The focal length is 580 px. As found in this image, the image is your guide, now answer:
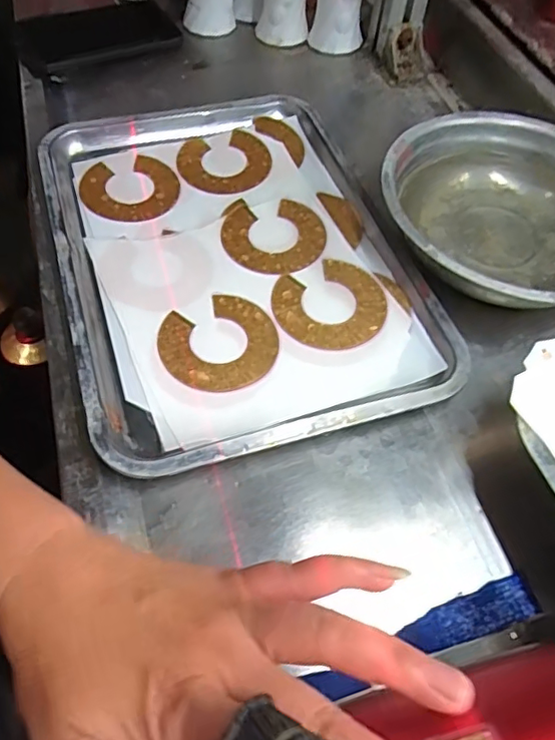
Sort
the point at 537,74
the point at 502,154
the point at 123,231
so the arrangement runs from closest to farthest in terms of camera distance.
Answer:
the point at 123,231 < the point at 502,154 < the point at 537,74

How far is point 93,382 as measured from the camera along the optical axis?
365 mm

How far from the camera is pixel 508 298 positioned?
0.42 m

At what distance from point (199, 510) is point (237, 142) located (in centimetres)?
35.3

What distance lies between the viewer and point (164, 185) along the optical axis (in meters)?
0.50

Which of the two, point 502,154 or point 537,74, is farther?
point 537,74

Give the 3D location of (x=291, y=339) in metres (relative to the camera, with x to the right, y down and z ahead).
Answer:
(0.009, -0.022, 0.422)

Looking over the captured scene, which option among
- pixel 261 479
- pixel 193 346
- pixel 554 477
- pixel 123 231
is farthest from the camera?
pixel 123 231

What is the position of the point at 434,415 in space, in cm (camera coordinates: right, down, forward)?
(10.4, 3.0, 40.0)

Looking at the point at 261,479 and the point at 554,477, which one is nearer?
the point at 554,477

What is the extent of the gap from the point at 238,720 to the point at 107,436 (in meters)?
0.21

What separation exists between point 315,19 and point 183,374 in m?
0.48

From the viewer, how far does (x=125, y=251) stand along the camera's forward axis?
45.0 cm

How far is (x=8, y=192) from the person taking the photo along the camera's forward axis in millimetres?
1292

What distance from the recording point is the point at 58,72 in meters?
0.57

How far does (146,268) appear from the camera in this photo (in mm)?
442

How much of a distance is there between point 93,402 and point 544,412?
26.9cm

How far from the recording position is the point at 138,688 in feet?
0.64

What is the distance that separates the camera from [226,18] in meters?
0.66

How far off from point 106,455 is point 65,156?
29.8cm

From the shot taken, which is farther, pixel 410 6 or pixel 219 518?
pixel 410 6

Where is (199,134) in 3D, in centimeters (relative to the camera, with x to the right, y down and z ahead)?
(-7.4, -22.3, 54.0)

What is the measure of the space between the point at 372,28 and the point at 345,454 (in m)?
0.51
